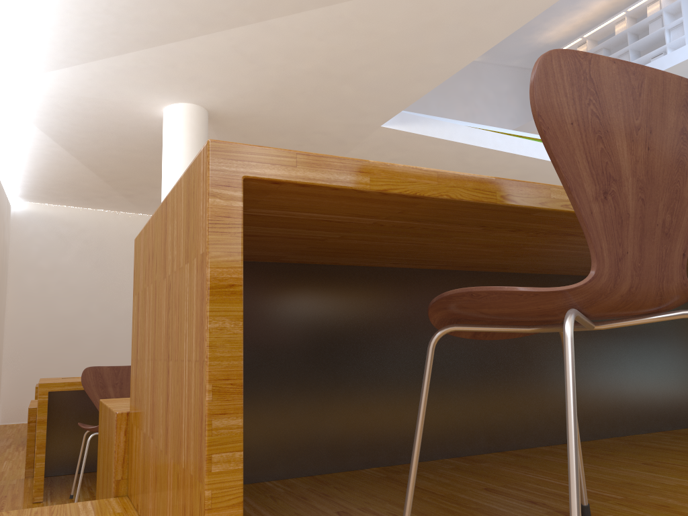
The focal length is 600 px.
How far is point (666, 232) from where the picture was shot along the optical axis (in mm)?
826

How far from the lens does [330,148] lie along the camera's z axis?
23.1ft

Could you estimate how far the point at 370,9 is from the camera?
445 cm

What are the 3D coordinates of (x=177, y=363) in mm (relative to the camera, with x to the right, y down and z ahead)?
(-256, 163, 916)

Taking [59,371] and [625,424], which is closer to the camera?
[625,424]

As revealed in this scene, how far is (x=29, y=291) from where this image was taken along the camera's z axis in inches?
346

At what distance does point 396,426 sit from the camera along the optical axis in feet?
5.50

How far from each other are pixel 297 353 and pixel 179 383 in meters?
0.69

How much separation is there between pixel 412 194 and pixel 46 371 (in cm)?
914

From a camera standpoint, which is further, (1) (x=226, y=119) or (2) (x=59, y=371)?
(2) (x=59, y=371)

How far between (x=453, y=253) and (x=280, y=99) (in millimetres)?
4551

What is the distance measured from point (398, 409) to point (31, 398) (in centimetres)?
847

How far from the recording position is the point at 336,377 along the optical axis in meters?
1.62

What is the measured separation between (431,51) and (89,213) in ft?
21.1

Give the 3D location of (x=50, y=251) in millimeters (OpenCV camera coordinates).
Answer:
(-4428, -96, 8975)

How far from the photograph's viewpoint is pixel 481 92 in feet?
43.7

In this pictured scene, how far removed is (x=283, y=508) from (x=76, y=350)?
8667mm

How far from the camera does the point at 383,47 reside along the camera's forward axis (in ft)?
16.3

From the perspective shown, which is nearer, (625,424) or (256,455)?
(256,455)

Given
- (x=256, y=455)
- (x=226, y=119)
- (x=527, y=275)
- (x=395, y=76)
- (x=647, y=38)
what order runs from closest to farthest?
1. (x=256, y=455)
2. (x=527, y=275)
3. (x=395, y=76)
4. (x=226, y=119)
5. (x=647, y=38)

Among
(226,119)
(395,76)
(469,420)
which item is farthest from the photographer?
(226,119)

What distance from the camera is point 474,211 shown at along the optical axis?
3.47 feet

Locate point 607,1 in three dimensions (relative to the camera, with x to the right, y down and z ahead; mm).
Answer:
(4986, -4872, 11295)
